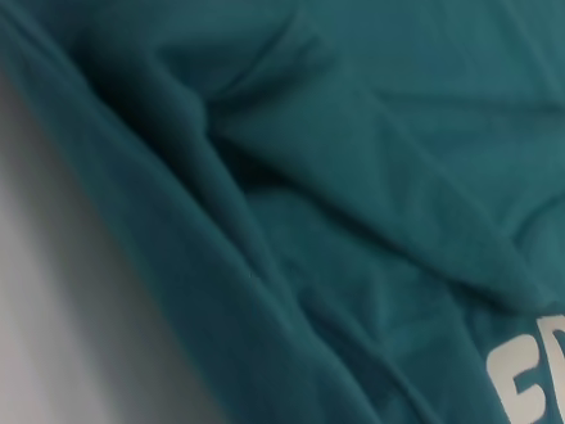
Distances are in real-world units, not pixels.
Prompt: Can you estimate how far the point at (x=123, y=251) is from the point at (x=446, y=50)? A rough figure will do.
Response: 8 in

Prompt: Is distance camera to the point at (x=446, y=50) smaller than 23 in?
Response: yes

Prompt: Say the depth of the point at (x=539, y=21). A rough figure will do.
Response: 16 in

